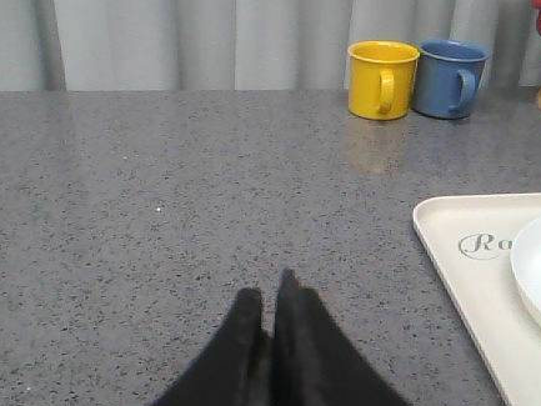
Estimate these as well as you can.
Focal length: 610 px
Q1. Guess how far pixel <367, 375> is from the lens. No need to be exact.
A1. About 87 mm.

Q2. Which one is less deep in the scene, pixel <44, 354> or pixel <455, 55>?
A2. Pixel <44, 354>.

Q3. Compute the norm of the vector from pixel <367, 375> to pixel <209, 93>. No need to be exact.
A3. About 672 mm.

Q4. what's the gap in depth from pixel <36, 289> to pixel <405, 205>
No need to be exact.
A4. About 99 mm.

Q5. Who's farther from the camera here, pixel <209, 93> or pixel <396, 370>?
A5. Pixel <209, 93>.

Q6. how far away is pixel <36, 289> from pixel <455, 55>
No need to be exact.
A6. About 494 mm.

